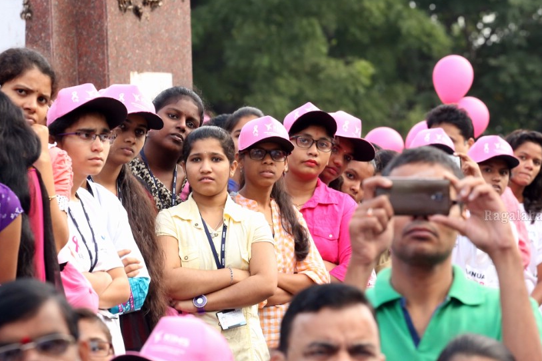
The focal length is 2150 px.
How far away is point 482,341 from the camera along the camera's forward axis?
6.00 meters

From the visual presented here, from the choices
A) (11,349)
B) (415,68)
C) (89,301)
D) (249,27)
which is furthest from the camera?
(415,68)

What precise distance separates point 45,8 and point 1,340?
865cm

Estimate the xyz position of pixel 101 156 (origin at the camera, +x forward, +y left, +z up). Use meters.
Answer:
(9.50, 0.75, 0.11)

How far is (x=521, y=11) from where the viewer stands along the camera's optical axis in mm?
36731

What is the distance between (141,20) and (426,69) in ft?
76.8

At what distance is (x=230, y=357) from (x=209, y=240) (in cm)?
310

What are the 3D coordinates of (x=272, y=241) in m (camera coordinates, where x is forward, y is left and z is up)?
(10.19, -0.01, -0.29)

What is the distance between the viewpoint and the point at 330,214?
1151cm

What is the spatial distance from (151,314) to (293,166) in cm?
213

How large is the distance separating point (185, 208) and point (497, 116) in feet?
92.4

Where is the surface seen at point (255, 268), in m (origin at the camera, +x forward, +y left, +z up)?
(9.98, 0.07, -0.41)

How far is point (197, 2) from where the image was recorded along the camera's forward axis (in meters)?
35.1

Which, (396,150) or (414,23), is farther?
(414,23)

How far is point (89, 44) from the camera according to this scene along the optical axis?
47.1 feet

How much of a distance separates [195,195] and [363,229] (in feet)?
13.1

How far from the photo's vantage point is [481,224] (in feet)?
20.6

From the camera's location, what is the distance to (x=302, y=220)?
432 inches

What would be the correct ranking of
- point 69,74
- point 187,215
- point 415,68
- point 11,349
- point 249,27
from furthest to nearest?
1. point 415,68
2. point 249,27
3. point 69,74
4. point 187,215
5. point 11,349

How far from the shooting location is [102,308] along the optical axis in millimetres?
8899

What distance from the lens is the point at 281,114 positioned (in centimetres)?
3060

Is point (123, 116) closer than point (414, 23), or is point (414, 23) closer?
point (123, 116)
